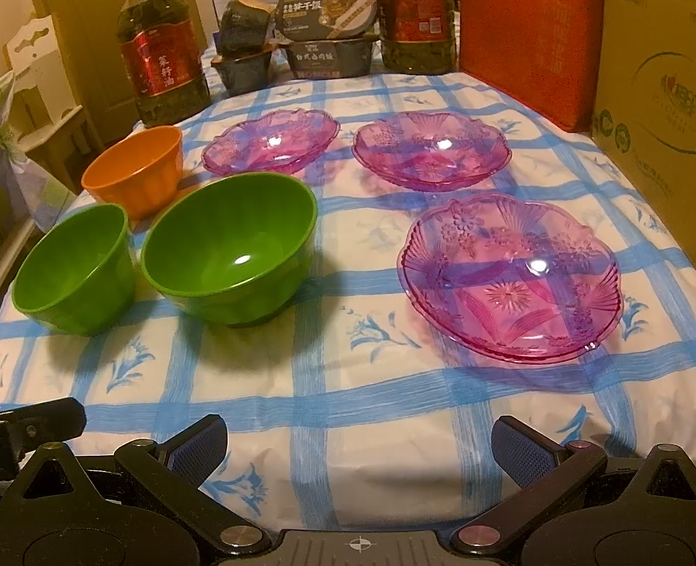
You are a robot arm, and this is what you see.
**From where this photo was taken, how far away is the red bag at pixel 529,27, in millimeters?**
503 mm

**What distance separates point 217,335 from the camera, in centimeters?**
33.4 cm

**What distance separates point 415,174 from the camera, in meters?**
0.466 m

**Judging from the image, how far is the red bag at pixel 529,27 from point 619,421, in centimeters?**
58.4 cm

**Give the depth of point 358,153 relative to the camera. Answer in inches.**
17.3 in

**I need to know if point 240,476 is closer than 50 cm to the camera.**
yes

